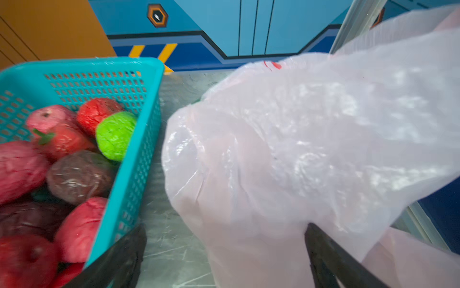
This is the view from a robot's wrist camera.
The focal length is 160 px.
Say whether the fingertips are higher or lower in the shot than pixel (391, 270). The fingertips are higher in the shot.
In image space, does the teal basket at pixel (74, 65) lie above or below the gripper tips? The teal basket at pixel (74, 65) appears above the gripper tips in the picture.
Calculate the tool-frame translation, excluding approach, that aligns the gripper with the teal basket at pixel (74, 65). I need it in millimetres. Shift 262 millimetres to the left and 74 millimetres up.
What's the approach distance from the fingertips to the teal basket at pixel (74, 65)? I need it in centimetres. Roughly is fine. 24 centimetres along the approach axis.
